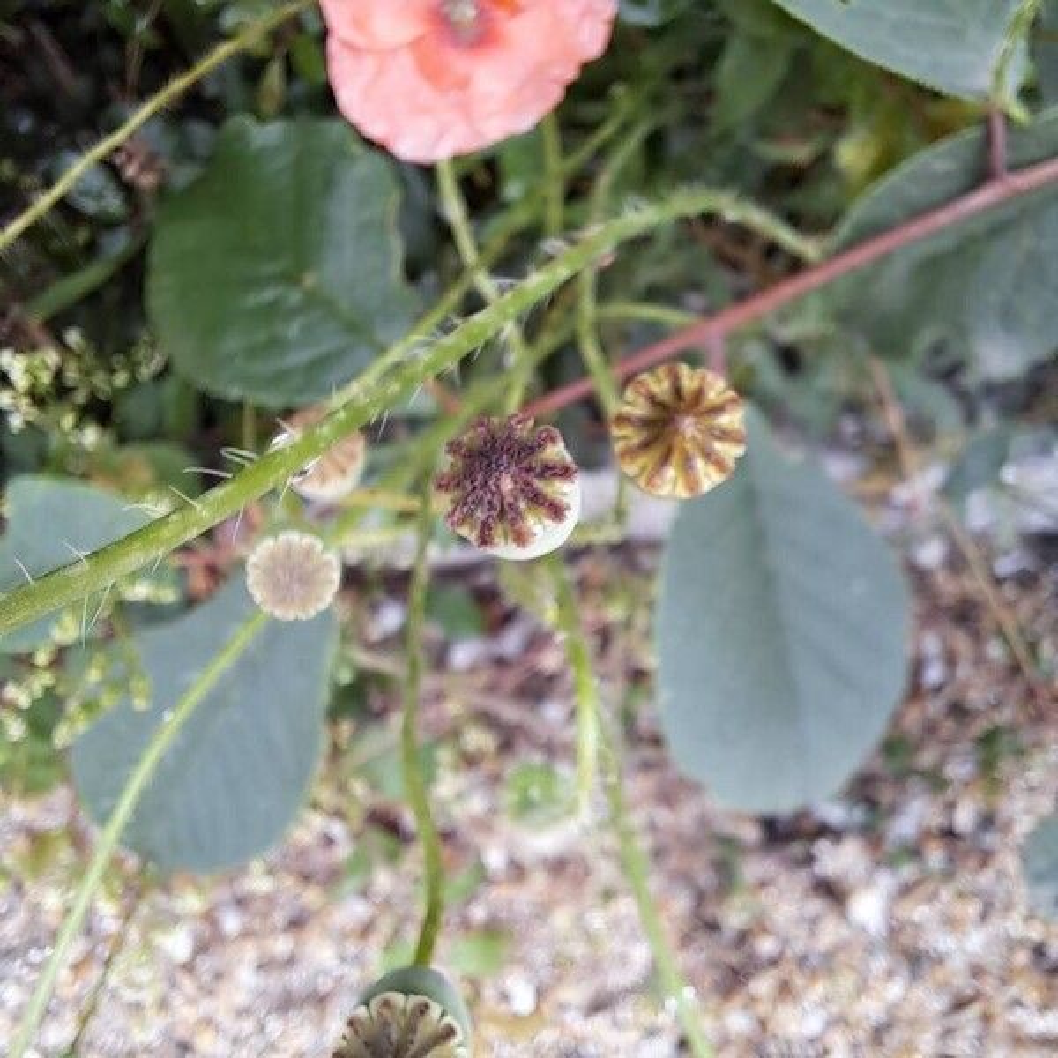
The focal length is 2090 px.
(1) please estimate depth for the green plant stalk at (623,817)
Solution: 0.238 m
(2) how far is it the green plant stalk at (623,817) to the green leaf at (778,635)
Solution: 0.056 m
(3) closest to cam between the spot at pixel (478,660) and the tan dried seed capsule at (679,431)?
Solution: the tan dried seed capsule at (679,431)
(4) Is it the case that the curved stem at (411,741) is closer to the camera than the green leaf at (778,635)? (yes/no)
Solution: yes
